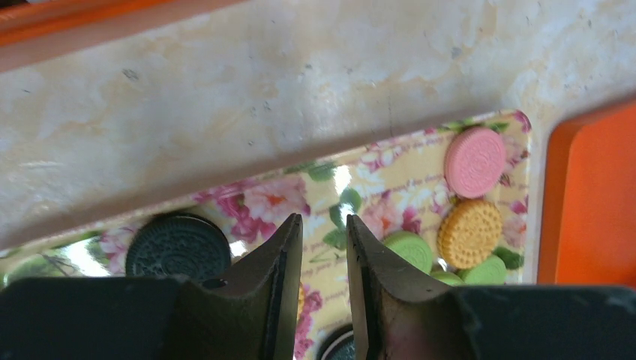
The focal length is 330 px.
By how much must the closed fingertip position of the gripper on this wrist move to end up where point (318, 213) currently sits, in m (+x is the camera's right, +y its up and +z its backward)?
(-0.003, 0.001, -0.029)

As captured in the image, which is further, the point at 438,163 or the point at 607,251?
the point at 607,251

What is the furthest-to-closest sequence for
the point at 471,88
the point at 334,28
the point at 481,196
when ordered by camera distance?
the point at 481,196
the point at 471,88
the point at 334,28

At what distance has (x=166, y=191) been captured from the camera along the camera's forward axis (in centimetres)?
14.8

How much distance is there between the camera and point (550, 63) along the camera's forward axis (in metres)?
0.213

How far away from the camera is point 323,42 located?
0.157 m

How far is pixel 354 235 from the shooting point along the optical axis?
0.115 m

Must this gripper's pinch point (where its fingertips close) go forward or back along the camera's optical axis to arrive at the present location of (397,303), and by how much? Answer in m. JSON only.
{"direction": "back", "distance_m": 0.099}

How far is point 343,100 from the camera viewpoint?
16.8 centimetres

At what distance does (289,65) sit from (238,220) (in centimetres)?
8.0

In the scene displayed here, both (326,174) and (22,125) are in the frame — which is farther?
(326,174)

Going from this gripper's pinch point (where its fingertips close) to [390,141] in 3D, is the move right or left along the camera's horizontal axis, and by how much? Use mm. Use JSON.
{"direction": "right", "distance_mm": 36}

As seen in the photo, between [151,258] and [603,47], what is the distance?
315 millimetres

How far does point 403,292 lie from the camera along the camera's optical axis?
0.062 m

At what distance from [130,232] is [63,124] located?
2.06 inches

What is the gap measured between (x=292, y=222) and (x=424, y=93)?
0.110 m

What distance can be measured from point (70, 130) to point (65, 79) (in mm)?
20

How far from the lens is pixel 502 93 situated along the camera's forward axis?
20.6 cm

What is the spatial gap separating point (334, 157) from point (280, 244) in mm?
74

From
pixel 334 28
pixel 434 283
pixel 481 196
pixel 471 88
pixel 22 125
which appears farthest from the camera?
pixel 481 196

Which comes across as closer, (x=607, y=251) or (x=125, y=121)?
(x=125, y=121)

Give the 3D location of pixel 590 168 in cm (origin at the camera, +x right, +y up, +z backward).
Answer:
(21.3, 0.9, -25.5)

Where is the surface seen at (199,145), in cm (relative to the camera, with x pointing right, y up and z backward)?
(-5.7, 1.6, -14.9)

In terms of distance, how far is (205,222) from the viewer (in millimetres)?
152

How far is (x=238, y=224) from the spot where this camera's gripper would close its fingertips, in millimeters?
45

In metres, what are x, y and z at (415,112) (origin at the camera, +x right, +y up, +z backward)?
(0.053, 0.039, -0.184)

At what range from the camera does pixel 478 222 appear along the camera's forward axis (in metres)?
0.212
